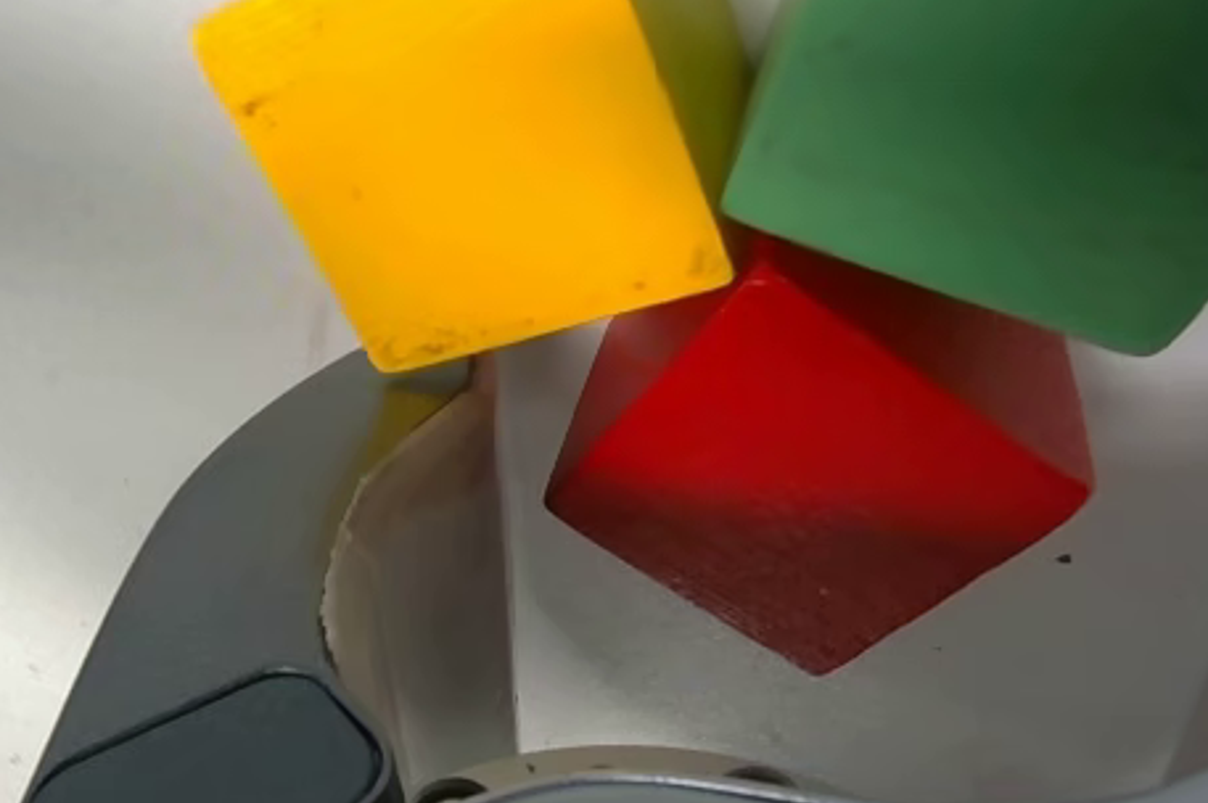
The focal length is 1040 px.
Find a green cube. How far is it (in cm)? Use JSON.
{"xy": [1050, 91], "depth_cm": 7.7}
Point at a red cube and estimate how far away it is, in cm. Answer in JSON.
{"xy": [820, 442], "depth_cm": 10.1}
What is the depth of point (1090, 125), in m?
0.08
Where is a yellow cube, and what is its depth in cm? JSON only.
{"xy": [485, 93], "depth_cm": 9.0}
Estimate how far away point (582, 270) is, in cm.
9.8
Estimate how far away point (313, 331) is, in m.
0.16
